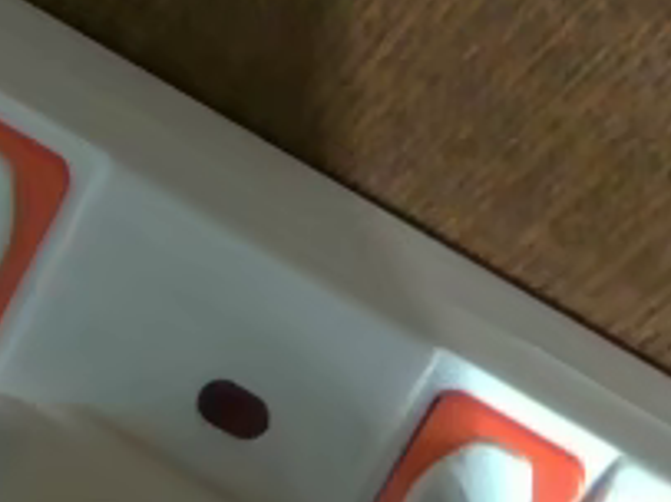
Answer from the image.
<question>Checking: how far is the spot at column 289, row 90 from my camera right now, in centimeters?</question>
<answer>about 11.3 cm</answer>
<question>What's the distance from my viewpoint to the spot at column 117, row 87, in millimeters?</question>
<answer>about 108 mm</answer>
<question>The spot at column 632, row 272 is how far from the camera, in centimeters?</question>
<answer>about 10.9 cm</answer>
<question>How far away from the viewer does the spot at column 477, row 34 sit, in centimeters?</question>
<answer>about 10.3 cm</answer>
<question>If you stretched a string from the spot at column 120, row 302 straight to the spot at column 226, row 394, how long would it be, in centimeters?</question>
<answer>about 1.3 cm</answer>
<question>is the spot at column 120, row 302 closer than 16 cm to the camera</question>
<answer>yes</answer>
